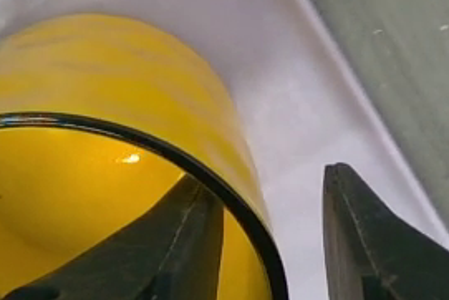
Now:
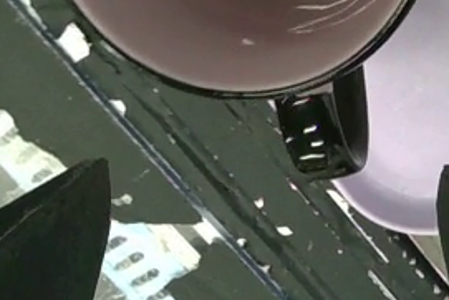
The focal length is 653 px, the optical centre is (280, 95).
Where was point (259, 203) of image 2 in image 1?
out of view
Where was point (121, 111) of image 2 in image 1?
out of view
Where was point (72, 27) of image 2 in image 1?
out of view
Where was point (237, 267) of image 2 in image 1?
out of view
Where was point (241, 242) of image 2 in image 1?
out of view
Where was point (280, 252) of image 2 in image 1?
out of view
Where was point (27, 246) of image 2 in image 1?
on the gripper
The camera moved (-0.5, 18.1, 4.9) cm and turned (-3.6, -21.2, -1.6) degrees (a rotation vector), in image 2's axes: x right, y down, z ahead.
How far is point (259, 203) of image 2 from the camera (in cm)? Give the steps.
Same point in image 1: out of view, so can't triangulate
Depth ≈ 27.0 cm
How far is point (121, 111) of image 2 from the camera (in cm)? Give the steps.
Same point in image 1: out of view, so can't triangulate
Depth ≈ 26.5 cm
